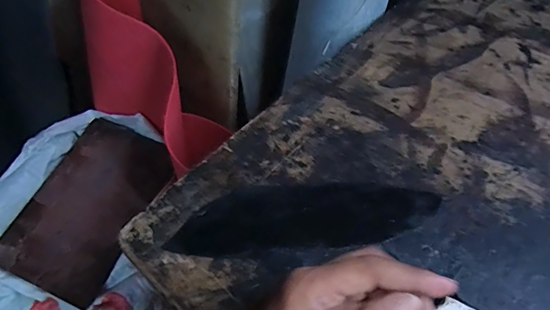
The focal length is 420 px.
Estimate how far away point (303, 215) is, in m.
0.345
